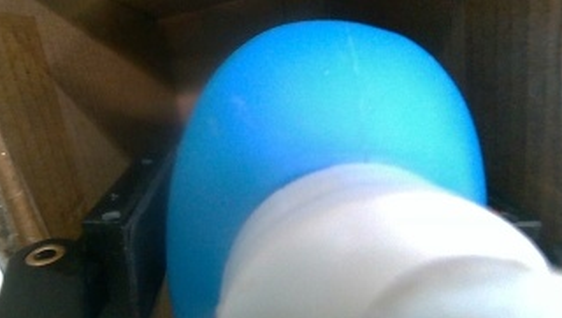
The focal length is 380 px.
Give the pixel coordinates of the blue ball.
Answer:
(329, 143)

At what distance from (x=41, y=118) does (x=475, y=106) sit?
0.10 metres

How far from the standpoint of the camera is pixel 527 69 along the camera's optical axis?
2.99 inches

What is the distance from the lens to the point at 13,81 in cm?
6.9

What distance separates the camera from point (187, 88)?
0.21 metres

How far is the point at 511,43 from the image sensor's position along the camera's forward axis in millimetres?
78

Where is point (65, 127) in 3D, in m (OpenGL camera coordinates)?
(-0.051, 0.008, -0.087)

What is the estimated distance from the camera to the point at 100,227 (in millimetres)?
72

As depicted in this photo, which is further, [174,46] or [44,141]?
[174,46]

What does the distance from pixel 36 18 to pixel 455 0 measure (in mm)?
98

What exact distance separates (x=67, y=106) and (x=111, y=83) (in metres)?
0.03

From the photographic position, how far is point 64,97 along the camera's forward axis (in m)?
0.09

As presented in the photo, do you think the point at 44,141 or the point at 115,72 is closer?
the point at 44,141

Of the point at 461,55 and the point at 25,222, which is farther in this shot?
the point at 461,55

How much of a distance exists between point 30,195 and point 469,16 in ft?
0.33

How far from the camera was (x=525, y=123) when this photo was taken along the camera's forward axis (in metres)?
0.08

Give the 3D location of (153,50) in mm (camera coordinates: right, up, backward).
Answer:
(-60, 52, -176)

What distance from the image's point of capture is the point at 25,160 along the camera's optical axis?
70 millimetres
